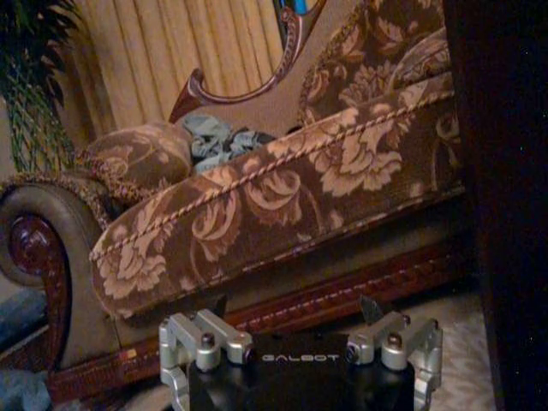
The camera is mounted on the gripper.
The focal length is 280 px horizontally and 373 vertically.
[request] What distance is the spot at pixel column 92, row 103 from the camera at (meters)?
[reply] about 2.34 m
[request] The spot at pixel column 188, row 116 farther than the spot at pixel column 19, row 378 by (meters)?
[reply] about 0.53 m
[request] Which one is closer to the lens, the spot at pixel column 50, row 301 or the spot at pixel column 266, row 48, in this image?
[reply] the spot at pixel column 50, row 301
